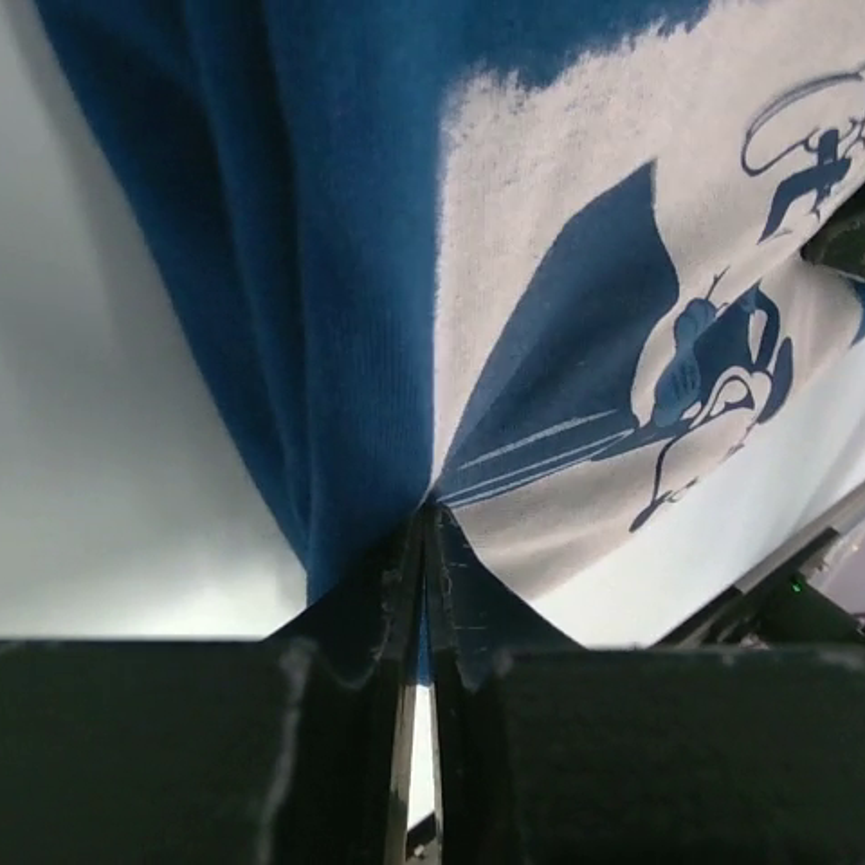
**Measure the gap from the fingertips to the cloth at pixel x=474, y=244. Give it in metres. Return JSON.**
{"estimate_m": 0.059}

